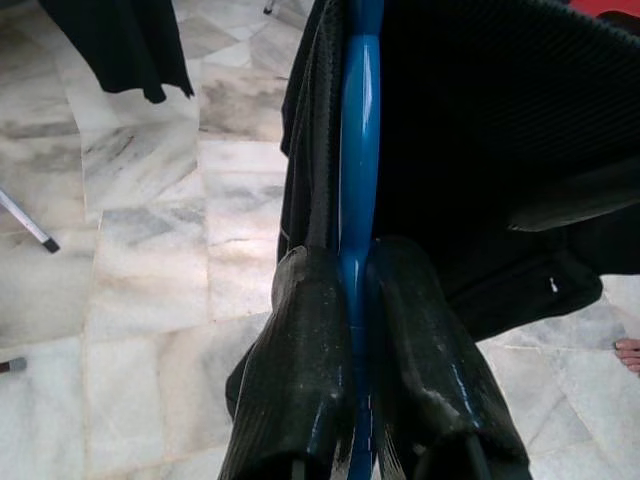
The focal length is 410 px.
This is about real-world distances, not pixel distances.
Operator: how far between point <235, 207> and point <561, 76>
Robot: I get 994 mm.
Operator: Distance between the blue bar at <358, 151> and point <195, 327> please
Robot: Estimated: 862 mm.
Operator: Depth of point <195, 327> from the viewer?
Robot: Depth: 870 mm.
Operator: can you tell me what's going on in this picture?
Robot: a pair of dark gripper fingers is in front of some black fabric and a blue plastic piece, above a marble-look tiled floor.
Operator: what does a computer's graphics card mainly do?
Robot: it handles drawing the images that get shown on the screen.
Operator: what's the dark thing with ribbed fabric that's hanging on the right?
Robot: it looks like a piece of black clothing or cloth.
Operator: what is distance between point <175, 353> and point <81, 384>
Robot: That's roughly 188 mm.
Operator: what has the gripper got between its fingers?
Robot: it seems to be gripping a blue plastic bar, possibly part of a clothes hanger.
